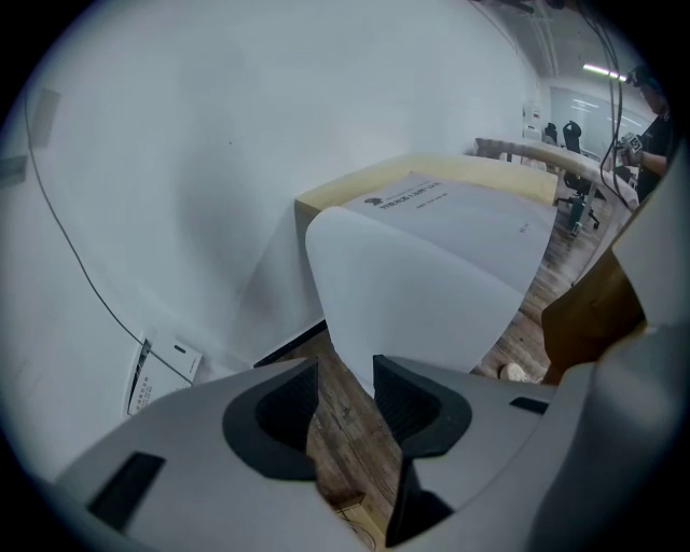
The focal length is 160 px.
The distance from the camera to the spot at (349, 199) is 34 centimeters.
In this image, the depth of the spot at (337, 401) is roughly 66 centimeters.
The spot at (267, 134) has a depth from the camera of 38 centimeters.
Of the spot at (259, 149) and the spot at (412, 220), the one with the larger depth is the spot at (259, 149).
